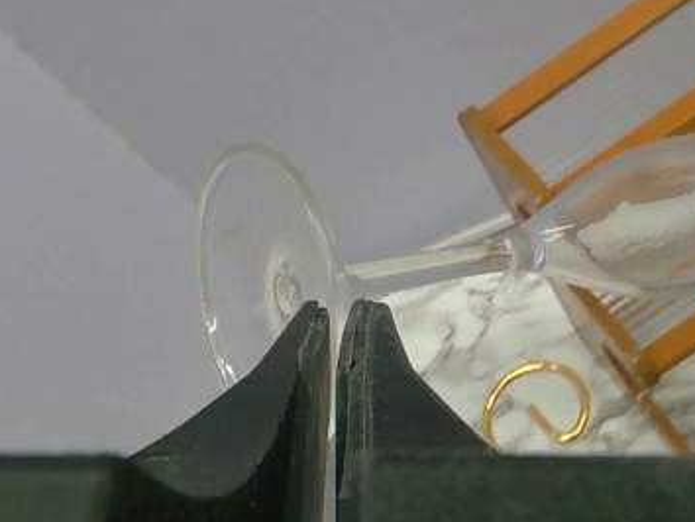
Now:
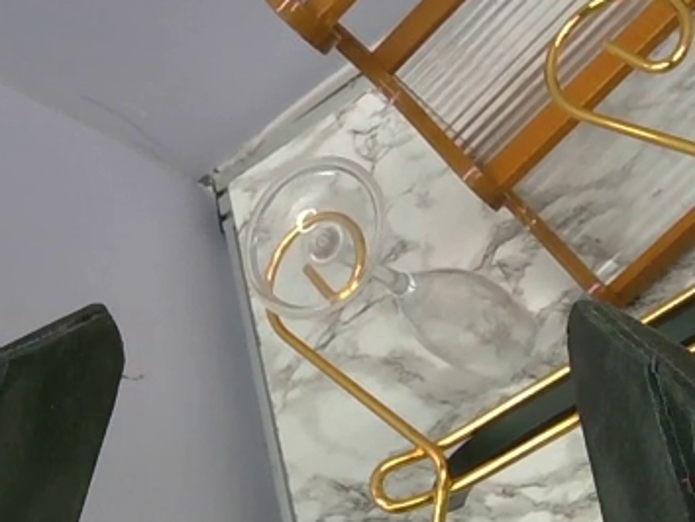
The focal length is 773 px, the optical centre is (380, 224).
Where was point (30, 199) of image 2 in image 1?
[189, 296]
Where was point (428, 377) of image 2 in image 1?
out of view
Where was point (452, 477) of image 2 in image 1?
out of view
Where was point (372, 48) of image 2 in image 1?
hidden
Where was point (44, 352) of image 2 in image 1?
on the gripper
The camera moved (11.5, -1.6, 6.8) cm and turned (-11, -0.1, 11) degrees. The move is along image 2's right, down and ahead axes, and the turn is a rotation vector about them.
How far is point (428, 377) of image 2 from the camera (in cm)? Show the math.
Same point in image 1: out of view, so can't triangulate
Depth by eye ≈ 58.4 cm
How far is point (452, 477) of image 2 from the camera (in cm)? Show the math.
Same point in image 1: out of view, so can't triangulate
Depth by eye ≈ 25.5 cm
